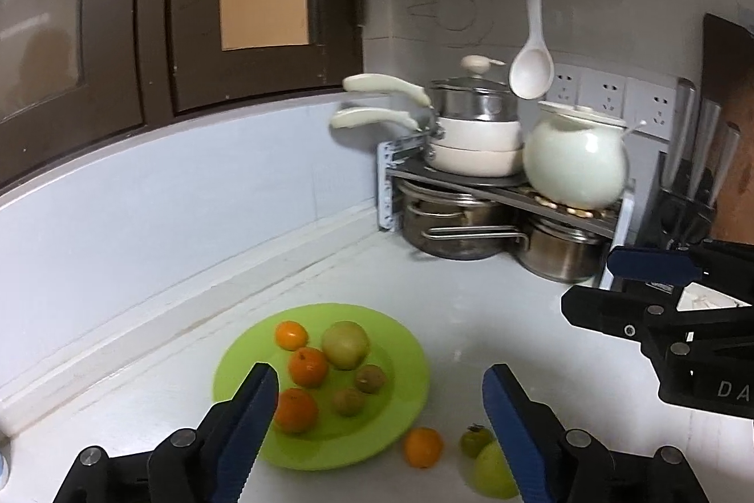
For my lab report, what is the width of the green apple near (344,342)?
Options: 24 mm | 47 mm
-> 47 mm
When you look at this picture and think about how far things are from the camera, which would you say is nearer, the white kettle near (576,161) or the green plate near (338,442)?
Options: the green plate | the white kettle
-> the green plate
